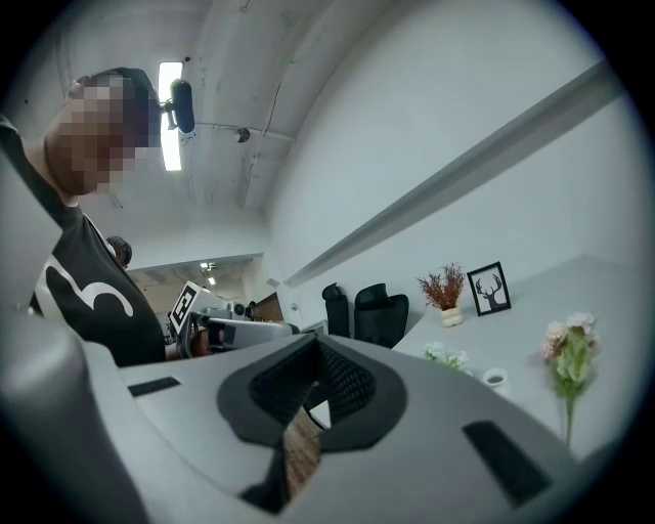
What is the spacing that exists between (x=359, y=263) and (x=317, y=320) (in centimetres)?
115.8

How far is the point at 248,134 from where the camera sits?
1305mm

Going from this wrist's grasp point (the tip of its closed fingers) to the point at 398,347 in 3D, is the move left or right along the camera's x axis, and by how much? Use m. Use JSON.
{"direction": "right", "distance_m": 0.349}

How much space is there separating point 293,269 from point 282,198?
109.0 centimetres

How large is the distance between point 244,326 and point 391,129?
4.180 feet

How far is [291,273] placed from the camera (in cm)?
227.3

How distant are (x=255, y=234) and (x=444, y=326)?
2939 millimetres

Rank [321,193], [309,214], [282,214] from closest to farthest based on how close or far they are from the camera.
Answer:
1. [321,193]
2. [309,214]
3. [282,214]

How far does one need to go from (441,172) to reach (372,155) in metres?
0.503

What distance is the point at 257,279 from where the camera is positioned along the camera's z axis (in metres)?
3.656

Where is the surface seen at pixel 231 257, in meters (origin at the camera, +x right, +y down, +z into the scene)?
(-1.538, -0.060, 2.456)

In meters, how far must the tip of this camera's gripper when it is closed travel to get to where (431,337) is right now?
0.700

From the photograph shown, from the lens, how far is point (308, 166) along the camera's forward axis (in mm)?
1583

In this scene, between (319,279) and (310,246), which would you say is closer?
(310,246)

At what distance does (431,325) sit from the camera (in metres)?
0.635

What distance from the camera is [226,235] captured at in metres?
2.454

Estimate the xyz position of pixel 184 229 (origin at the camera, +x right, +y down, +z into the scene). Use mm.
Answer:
(-2291, -524, 2078)

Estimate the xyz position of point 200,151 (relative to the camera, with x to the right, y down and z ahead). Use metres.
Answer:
(-1.609, -1.452, 1.483)

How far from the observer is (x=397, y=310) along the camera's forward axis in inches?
36.43

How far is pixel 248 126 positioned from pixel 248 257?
81.17 inches

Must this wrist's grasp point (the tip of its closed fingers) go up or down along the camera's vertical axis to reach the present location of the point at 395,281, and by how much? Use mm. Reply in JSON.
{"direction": "down", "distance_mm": 110}

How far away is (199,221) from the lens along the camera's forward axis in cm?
225.2

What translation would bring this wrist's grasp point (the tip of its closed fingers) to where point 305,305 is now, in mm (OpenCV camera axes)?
(-234, 642, 2235)

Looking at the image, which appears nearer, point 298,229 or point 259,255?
point 298,229

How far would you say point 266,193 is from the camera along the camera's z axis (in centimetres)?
264.3

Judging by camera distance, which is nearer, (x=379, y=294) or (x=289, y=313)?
(x=379, y=294)

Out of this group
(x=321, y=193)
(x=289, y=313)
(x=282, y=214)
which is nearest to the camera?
(x=321, y=193)
